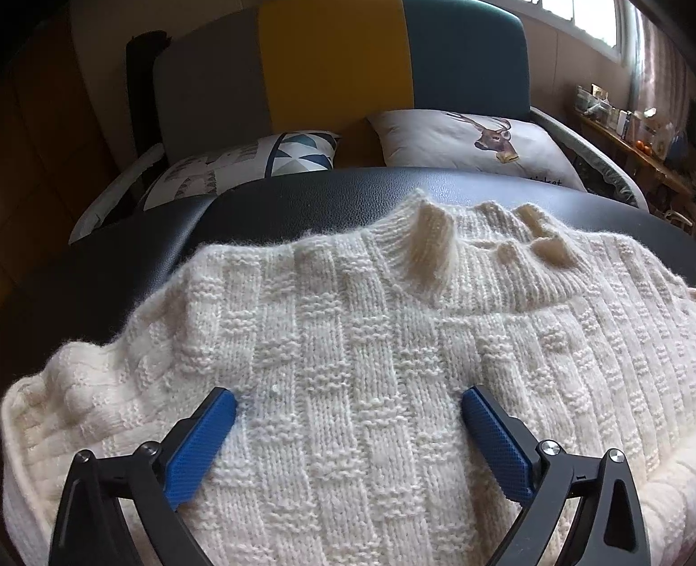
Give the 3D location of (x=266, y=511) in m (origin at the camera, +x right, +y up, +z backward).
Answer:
(-0.029, -0.079, -0.069)

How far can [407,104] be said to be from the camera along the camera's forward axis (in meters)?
0.602

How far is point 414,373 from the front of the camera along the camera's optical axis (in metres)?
0.105

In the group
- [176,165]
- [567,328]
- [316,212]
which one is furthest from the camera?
[176,165]

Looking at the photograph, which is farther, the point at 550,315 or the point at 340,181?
the point at 340,181

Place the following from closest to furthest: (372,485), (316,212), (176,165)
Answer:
(372,485) < (316,212) < (176,165)

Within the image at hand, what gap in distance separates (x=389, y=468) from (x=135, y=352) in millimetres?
138

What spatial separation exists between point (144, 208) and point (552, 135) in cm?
104.9

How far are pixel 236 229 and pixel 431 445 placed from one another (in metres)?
0.201

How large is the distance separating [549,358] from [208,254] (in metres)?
0.189

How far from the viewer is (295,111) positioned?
0.619 m

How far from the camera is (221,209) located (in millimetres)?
235

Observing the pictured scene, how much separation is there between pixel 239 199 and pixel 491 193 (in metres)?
0.233

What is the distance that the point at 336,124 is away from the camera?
25.36 inches

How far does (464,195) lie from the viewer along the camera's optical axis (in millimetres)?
212

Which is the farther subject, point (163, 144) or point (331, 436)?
point (163, 144)

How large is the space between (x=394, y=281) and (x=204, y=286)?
0.099m

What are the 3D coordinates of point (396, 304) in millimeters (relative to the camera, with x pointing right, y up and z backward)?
(22, -10, -127)

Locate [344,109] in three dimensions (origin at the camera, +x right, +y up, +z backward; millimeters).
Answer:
(-8, 457, -618)

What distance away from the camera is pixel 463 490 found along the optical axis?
0.071m

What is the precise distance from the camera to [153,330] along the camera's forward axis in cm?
12.2

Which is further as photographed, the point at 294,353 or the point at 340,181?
the point at 340,181

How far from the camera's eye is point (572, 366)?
0.096 meters
